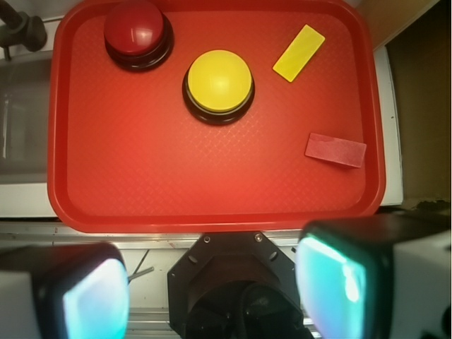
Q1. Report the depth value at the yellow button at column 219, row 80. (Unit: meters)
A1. 0.26 meters

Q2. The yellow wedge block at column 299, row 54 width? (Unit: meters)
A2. 0.03 meters

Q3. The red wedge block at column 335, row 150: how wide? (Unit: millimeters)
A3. 30 millimeters

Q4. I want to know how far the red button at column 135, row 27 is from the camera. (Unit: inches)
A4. 10 inches

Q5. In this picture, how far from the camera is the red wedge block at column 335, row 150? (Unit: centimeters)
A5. 28 centimeters

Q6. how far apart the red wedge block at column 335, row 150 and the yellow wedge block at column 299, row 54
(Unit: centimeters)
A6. 13 centimeters

